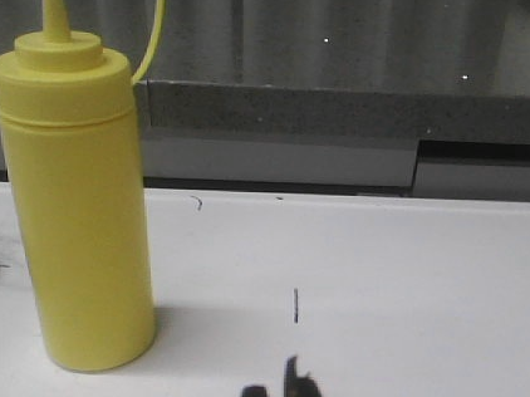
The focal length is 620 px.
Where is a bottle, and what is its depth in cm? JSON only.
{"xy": [82, 201], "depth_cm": 28.8}
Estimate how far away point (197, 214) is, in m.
0.51
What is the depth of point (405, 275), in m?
0.44
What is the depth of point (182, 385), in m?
0.34
